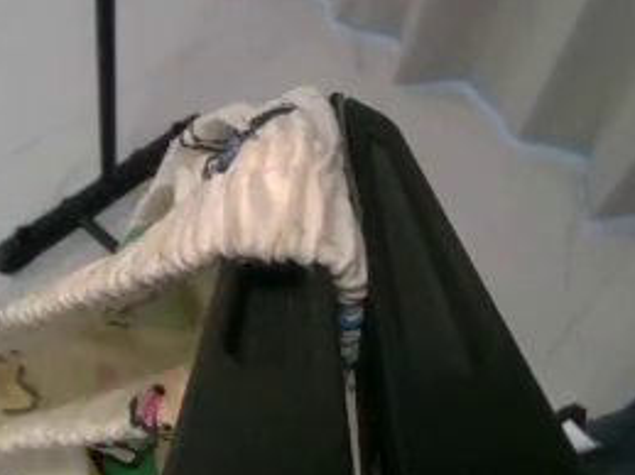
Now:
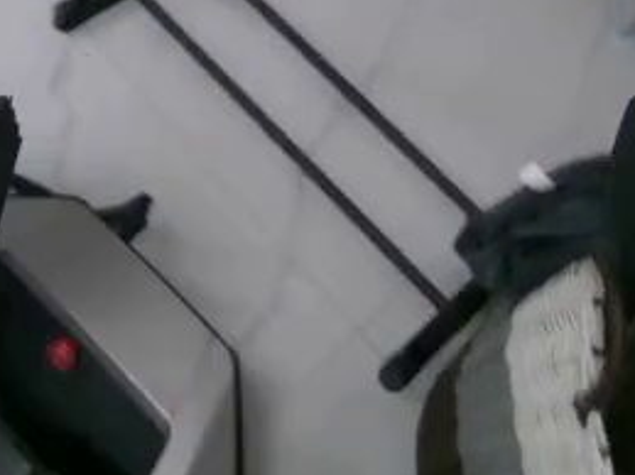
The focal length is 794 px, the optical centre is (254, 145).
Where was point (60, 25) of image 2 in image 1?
[3, 268]
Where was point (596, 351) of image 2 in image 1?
out of view
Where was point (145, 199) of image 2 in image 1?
out of view
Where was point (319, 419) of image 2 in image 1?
out of view
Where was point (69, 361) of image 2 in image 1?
out of view
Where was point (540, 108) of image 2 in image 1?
[528, 306]
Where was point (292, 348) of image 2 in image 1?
out of view
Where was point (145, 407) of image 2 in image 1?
out of view
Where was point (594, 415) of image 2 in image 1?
out of view
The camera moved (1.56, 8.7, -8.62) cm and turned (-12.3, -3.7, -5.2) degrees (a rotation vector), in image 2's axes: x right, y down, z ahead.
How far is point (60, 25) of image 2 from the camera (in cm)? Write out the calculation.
Same point in image 1: (3, 268)
Lens distortion: small
With the camera's turn undone = (3, 268) rotated by (12.3, 3.7, 5.2) degrees = (58, 76)
Shift in y = 76 - 25 = 51 px
Pixels from centre = 76 - 145 = -69 px
Depth = (focal length × move down - pixels from centre × move ahead) / shift = (794 × 8.7 - (-69) × (-8.62)) / 51 = (6907.8 - 594.78) / 51 = 6313.02 / 51 = 123.8 cm
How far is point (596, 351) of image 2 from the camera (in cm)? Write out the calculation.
Same point in image 1: out of view, so can't triangulate
Estimated depth ≈ 61.3 cm
